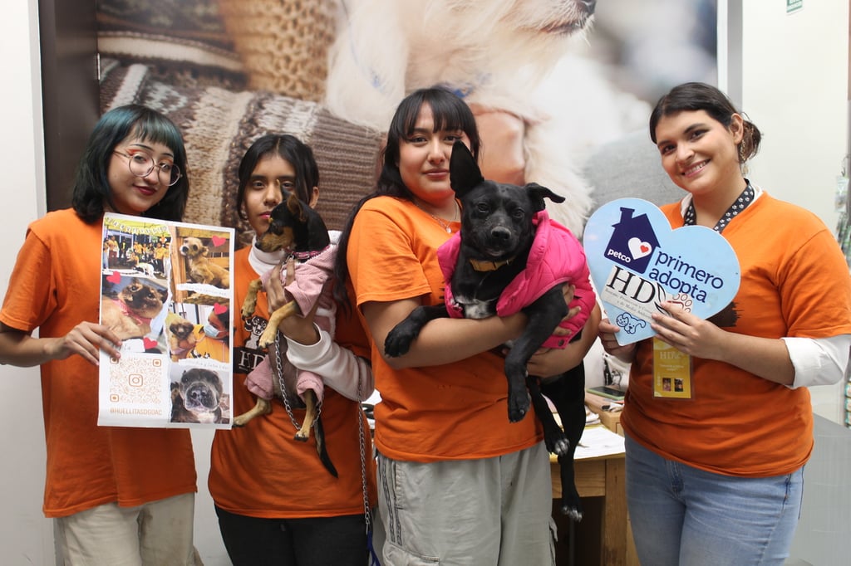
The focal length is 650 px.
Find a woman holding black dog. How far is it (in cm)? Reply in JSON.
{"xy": [447, 367], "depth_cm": 117.1}
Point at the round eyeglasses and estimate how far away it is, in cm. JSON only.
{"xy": [148, 166], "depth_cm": 129.0}
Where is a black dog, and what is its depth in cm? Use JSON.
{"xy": [482, 295], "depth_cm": 114.6}
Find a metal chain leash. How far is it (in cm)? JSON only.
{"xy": [362, 456], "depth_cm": 136.6}
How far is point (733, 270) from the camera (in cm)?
113.7
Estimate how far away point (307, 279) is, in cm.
129.9
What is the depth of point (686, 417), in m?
1.219
